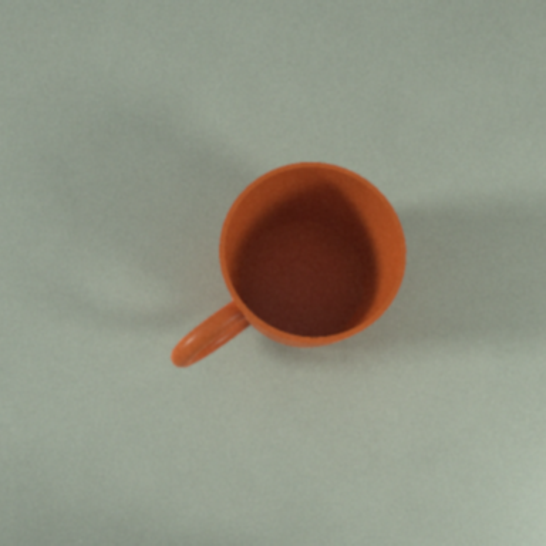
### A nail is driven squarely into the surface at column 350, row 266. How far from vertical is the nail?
0 degrees.

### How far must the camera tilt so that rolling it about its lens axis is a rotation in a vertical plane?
78 degrees.

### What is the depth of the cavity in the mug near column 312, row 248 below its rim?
71 mm.

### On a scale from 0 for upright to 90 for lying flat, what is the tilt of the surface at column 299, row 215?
7 degrees.

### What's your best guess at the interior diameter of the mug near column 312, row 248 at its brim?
79 mm.

